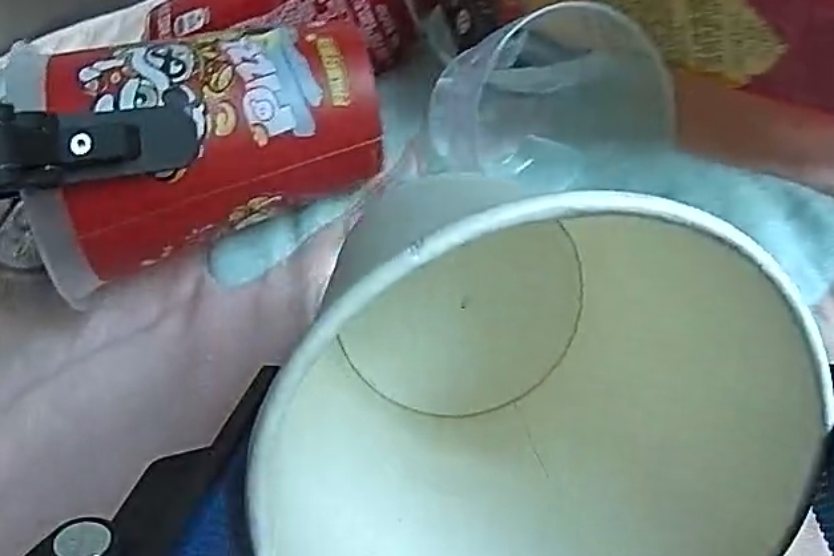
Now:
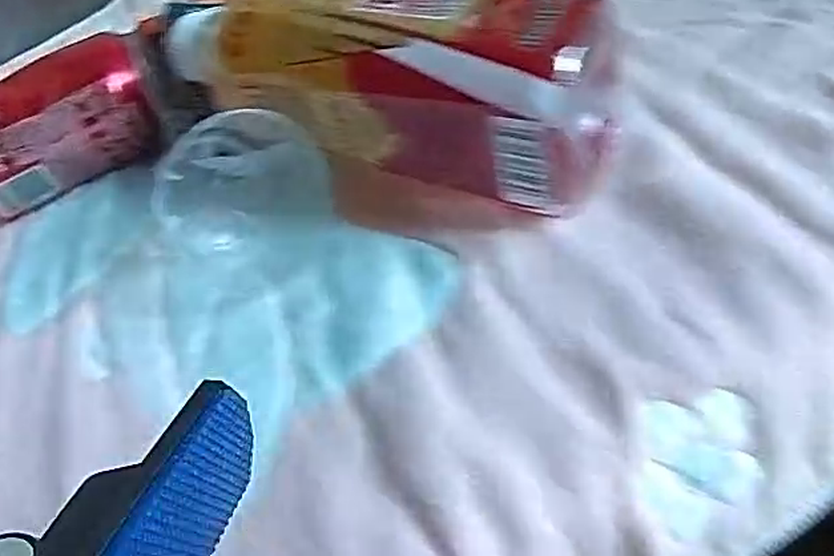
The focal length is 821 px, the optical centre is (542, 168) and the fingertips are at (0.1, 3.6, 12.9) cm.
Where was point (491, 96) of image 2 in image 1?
out of view
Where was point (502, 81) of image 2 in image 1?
out of view
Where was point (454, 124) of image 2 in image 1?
out of view
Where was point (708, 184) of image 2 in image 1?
out of view
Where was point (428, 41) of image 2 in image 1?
out of view
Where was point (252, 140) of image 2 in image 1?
[563, 46]
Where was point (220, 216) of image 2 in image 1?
[510, 142]
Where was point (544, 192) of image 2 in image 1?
out of view
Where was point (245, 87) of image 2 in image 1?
out of view
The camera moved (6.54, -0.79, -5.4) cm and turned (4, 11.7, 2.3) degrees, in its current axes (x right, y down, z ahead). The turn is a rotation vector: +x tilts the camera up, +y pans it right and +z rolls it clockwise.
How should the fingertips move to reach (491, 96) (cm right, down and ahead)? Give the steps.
Same point in image 1: out of view, so can't triangulate
Depth ≈ 24.3 cm
Right of the camera = (x − centre x) × depth ÷ focal length = (491 − 542) × 24.3 ÷ 821 = -1.5 cm
Down from the camera = (y − centre y) × depth ÷ focal length = (96 − 168) × 24.3 ÷ 821 = -2.1 cm
Offset = (right, down, depth) − fingertips = (-1.5, -2.1, 24.3) − (0.1, 3.6, 12.9) = (-1.6, -5.7, 11.4) cm
Would closing now pinch that exact spot? no
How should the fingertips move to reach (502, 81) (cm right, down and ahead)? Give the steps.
Same point in image 1: out of view, so can't triangulate
Depth ≈ 24.1 cm
Right of the camera = (x − centre x) × depth ÷ focal length = (502 − 542) × 24.1 ÷ 821 = -1.2 cm
Down from the camera = (y − centre y) × depth ÷ focal length = (81 − 168) × 24.1 ÷ 821 = -2.6 cm
Offset = (right, down, depth) − fingertips = (-1.2, -2.6, 24.1) − (0.1, 3.6, 12.9) = (-1.3, -6.2, 11.2) cm
Would closing now pinch that exact spot? no
